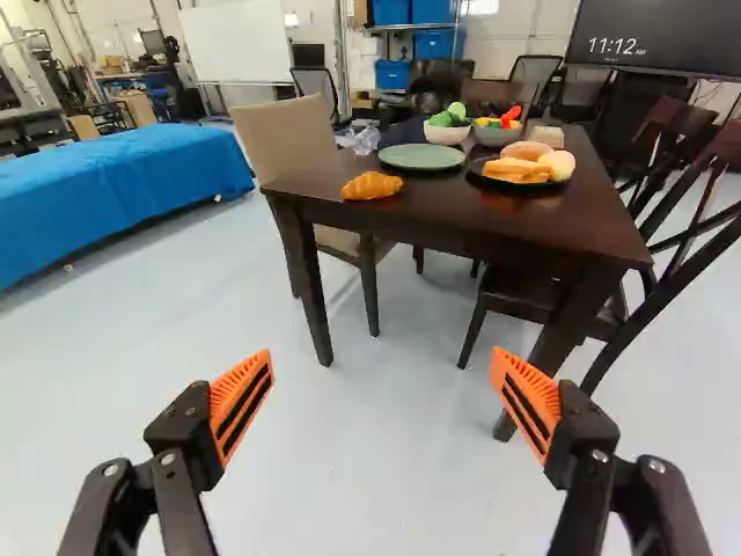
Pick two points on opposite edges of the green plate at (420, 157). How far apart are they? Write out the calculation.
Actual span ~ 24.7 cm
Edge pixels: (380, 157), (464, 157)
Span in the image = 464 - 380 = 84 px
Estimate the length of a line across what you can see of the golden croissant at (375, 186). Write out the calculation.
Actual span ~ 13.2 cm
Edge pixels: (343, 186), (403, 186)
Span in the image = 403 - 343 = 60 px
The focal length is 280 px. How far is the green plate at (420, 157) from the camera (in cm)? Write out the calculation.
Distance = focal length * actual span / span in the image = 280 * 24.7 / 84 = 82.3 cm
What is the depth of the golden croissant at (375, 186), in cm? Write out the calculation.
Distance = focal length * actual span / span in the image = 280 * 13.2 / 60 = 61.6 cm
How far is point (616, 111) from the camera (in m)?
2.580
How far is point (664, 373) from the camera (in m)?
1.031
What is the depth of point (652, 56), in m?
2.300
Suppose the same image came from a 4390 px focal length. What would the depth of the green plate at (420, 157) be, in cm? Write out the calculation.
Distance = focal length * actual span / span in the image = 4390 * 24.7 / 84 = 1290.9 cm
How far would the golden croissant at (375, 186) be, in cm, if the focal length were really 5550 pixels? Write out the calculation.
Distance = focal length * actual span / span in the image = 5550 * 13.2 / 60 = 1221.0 cm
